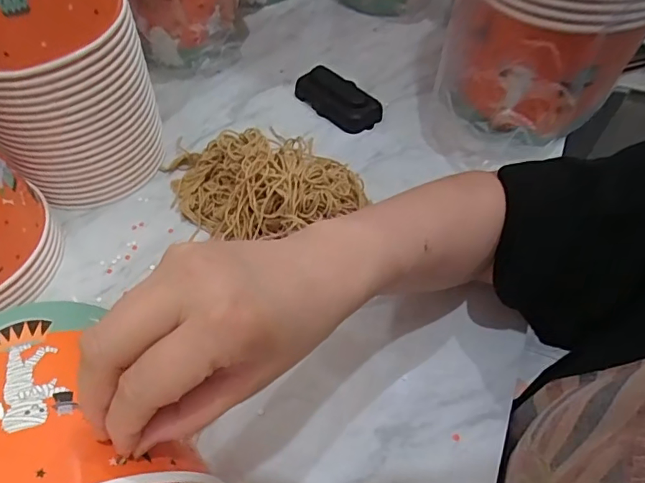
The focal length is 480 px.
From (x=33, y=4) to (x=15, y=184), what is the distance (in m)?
0.137

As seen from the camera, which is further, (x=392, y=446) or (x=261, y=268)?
(x=392, y=446)

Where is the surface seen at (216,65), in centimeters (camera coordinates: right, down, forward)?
(-13.7, -21.5, 62.0)

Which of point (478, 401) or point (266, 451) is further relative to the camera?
point (478, 401)

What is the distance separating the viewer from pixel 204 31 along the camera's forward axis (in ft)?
1.918

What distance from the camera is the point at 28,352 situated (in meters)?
0.232

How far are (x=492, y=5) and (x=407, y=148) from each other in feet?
0.470

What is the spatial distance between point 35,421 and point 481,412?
12.22 inches

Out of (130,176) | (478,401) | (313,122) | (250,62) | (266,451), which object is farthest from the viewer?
(250,62)

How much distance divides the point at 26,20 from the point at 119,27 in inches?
3.12

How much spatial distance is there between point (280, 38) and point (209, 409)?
0.593 meters

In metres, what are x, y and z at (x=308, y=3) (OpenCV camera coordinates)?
(-0.027, -0.326, 0.724)

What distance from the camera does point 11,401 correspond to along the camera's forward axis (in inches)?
8.14

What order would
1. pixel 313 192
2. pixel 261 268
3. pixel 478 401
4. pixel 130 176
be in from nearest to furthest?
pixel 261 268, pixel 478 401, pixel 313 192, pixel 130 176

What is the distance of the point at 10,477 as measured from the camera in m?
0.176

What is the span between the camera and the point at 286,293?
0.652 ft

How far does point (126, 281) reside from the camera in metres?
0.421

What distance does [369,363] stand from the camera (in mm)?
388

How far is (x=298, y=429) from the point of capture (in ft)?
1.152

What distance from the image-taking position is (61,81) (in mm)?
385

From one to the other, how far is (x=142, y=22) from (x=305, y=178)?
30.8cm

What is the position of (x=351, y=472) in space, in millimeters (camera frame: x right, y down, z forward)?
(20, 169, 332)

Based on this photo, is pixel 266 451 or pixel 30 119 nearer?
pixel 266 451
